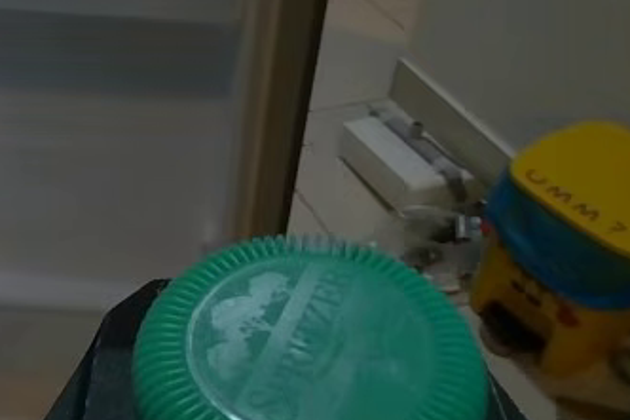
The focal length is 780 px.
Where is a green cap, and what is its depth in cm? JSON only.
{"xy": [312, 384], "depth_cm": 6.3}
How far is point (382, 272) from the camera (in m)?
0.07
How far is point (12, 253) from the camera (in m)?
0.74
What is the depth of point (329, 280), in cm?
7.1
